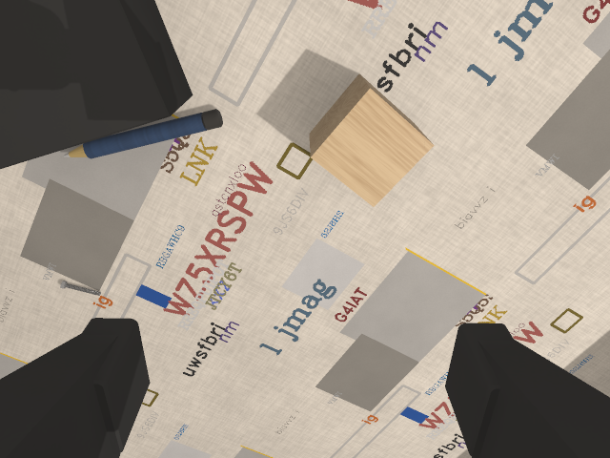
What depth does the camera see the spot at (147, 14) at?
Roughly 20.2 centimeters

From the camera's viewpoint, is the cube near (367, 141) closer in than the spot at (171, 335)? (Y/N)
Y

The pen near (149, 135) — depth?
Roughly 24.0 centimeters

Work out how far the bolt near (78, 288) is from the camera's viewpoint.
Roughly 29.4 centimeters

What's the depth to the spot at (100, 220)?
Roughly 27.5 centimeters

